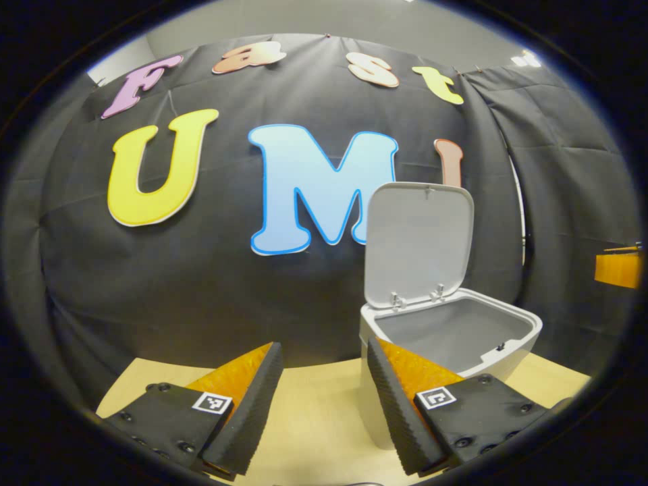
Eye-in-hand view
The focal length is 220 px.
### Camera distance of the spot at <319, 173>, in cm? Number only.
47.3

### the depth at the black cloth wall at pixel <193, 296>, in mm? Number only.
425

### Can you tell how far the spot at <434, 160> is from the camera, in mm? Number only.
576

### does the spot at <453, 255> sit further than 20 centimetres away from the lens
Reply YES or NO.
YES

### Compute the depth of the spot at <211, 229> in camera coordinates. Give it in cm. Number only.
42.6

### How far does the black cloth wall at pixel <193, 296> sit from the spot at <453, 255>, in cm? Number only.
56.2

